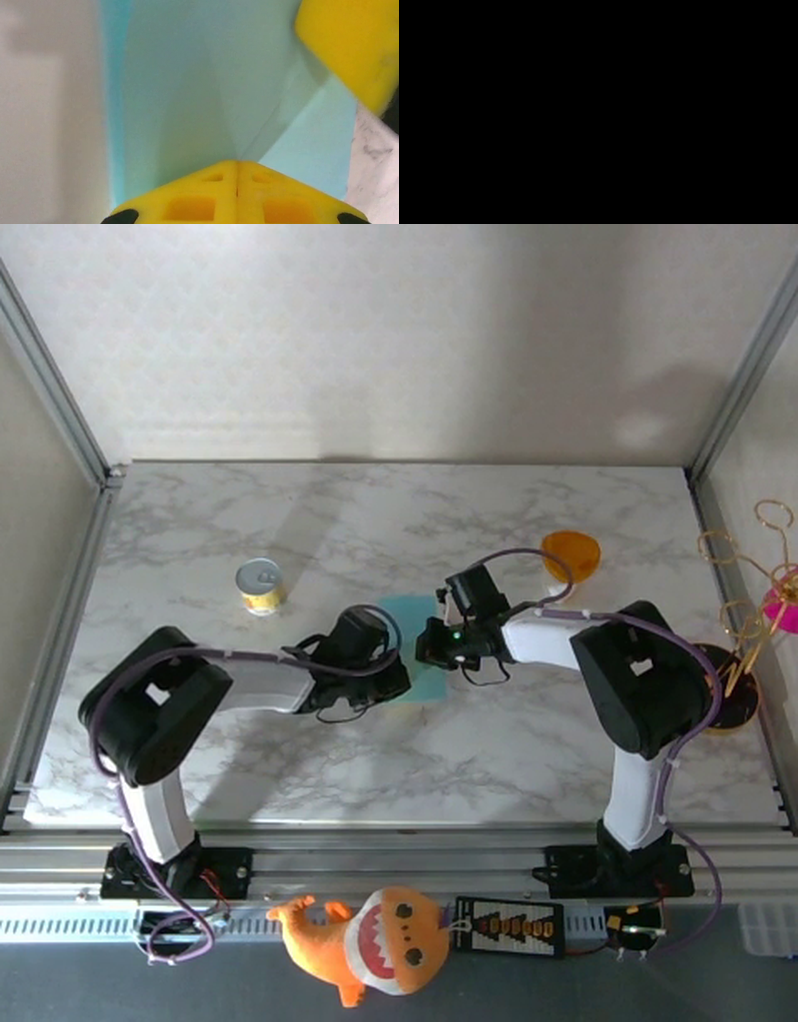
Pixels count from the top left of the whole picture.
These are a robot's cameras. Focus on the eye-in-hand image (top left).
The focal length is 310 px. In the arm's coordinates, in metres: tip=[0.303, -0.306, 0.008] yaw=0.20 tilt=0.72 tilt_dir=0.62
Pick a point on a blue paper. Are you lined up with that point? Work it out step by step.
Blue paper: at (188, 44)
Spot straight below the gripper: (236, 178)
Error right in the image ≈ -0.015 m
Error up in the image ≈ 0.042 m
Image right, in the arm's axes = (cos(yaw), sin(yaw)) = (cos(0.20), sin(0.20)) = (0.980, 0.199)
Image up, in the arm's axes = (-sin(yaw), cos(yaw)) = (-0.199, 0.980)
Move = error right × image right + error up × image up = -0.015 × (0.980, 0.199) + 0.042 × (-0.199, 0.980) = (-0.023, 0.038) m
Goal = tip + move = (0.303, -0.306) + (-0.023, 0.038) = (0.280, -0.268) m
Distance to move = √((-0.023)² + 0.038²) = 0.044 m
Lined up (within 0.02 m)? 0.044 ≥ 0.02, so no
